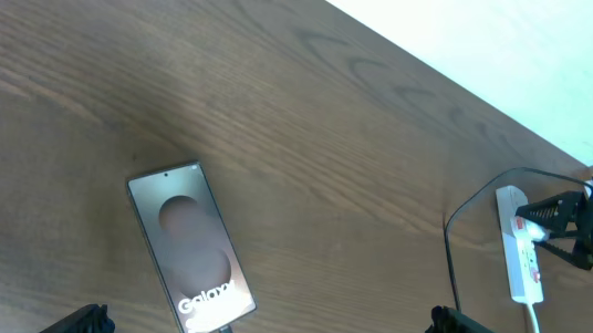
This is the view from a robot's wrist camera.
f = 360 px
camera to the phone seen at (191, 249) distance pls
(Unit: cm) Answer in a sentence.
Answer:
The distance between the lens and the phone seen at (191, 249) is 34.4 centimetres.
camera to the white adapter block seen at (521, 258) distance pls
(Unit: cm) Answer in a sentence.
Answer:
The distance between the lens and the white adapter block seen at (521, 258) is 59.9 centimetres.
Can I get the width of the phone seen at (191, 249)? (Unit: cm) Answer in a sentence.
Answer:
For the phone seen at (191, 249), the width is 7.4 centimetres.
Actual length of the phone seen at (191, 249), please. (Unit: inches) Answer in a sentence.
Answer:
At full length, the phone seen at (191, 249) measures close to 6.3 inches.
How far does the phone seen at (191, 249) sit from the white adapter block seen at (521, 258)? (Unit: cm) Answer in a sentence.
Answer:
The estimated distance from the phone seen at (191, 249) to the white adapter block seen at (521, 258) is 55.5 centimetres.
